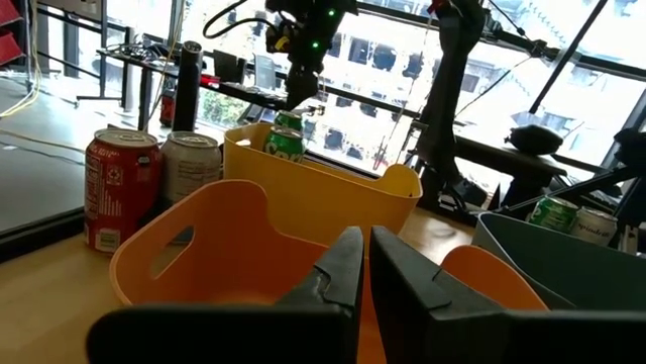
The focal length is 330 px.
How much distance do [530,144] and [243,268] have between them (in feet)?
3.288

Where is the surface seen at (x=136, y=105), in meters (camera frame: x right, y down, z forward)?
(-2.052, -0.863, 3.518)

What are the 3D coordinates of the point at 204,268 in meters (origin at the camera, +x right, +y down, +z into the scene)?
(-0.110, 0.075, 0.294)

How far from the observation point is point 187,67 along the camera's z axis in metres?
2.017

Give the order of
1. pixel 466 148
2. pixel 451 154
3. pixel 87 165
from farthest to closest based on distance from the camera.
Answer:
pixel 466 148 > pixel 451 154 > pixel 87 165

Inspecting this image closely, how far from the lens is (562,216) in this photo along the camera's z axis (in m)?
0.605

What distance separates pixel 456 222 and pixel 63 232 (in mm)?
714

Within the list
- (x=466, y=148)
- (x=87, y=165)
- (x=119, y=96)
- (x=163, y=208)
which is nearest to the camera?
(x=87, y=165)

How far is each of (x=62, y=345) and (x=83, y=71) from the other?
478.7 centimetres

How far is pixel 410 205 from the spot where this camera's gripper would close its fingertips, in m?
0.323

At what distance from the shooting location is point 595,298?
452 millimetres

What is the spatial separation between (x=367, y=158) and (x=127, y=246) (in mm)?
3368

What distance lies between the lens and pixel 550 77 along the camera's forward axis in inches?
35.70

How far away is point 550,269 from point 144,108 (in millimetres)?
3306

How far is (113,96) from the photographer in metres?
3.651

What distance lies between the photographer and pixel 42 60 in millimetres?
3896

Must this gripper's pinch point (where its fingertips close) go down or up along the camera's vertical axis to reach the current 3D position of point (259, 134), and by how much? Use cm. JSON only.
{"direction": "up", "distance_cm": 10.5}

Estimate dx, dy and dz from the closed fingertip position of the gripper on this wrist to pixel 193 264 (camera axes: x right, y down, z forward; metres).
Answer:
(-0.121, 0.047, 0.164)

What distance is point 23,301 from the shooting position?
0.872 ft

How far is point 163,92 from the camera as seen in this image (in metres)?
3.152

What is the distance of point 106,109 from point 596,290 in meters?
4.214

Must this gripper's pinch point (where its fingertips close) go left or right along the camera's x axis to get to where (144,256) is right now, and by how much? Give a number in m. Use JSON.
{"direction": "left", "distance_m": 0.123}

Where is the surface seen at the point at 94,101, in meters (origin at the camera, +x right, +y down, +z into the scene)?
(-2.589, -0.934, 3.615)

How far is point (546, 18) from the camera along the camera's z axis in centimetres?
242.8

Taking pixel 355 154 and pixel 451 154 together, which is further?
pixel 355 154

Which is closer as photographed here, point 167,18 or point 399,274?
point 399,274
